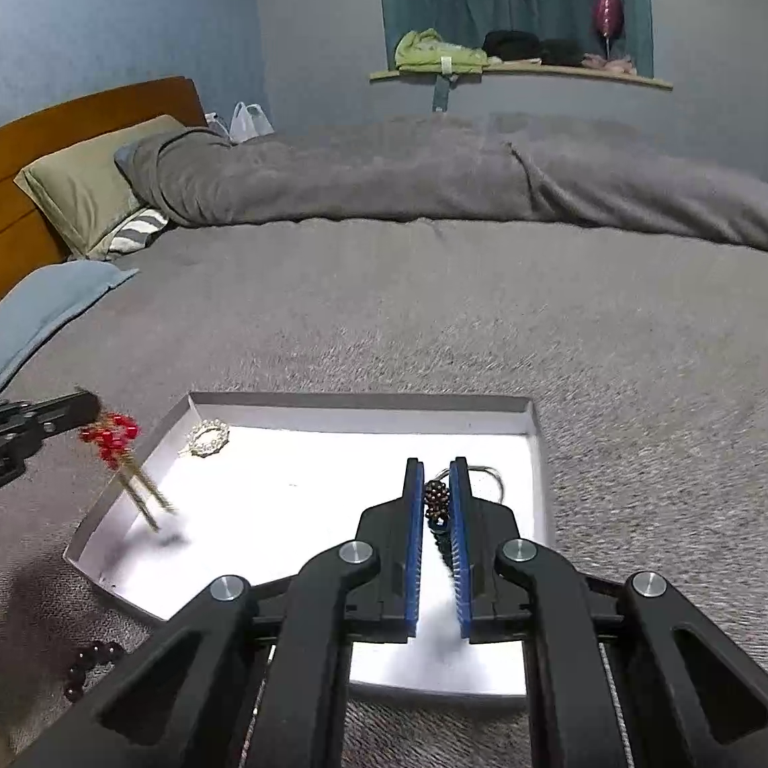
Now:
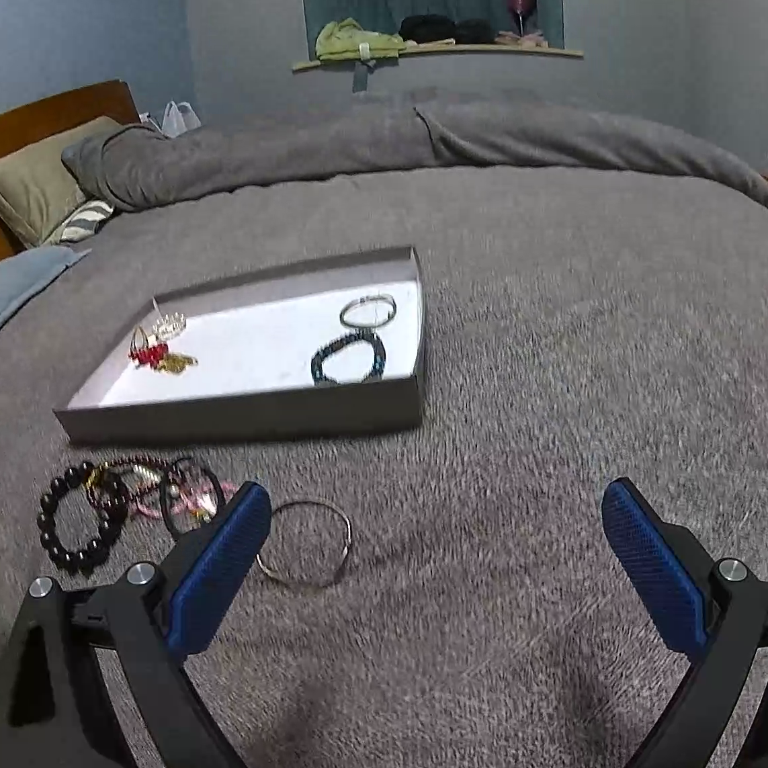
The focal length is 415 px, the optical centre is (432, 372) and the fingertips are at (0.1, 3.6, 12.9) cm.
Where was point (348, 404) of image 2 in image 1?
[448, 702]
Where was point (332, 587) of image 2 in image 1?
out of view
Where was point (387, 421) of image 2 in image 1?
[490, 706]
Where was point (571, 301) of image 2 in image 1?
[713, 504]
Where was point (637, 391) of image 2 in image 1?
[767, 652]
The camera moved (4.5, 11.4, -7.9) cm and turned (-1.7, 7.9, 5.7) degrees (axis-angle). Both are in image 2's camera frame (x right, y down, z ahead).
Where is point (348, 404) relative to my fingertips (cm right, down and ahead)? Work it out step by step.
In image 1: (448, 702)
Lens distortion: too large to triangulate
Estimated depth: about 21.5 cm
Right of the camera = (x - centre x) * depth / focal length = (348 - 432) * 21.5 / 415 = -4.4 cm
Down from the camera = (y - centre y) * depth / focal length = (404 - 372) * 21.5 / 415 = 1.7 cm
Offset = (right, down, depth) - fingertips = (-4.4, 1.7, 21.5) - (0.1, 3.6, 12.9) = (-4.5, -1.9, 8.6) cm
Between the fingers? no
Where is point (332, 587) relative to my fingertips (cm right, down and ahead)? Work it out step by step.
In image 1: out of view, so can't triangulate
Estimated depth: about 16.7 cm
Right of the camera: about -4.6 cm
Down from the camera: about 9.8 cm
Offset = (right, down, depth) - fingertips = (-4.6, 9.8, 16.7) - (0.1, 3.6, 12.9) = (-4.7, 6.2, 3.8) cm
Between the fingers? no
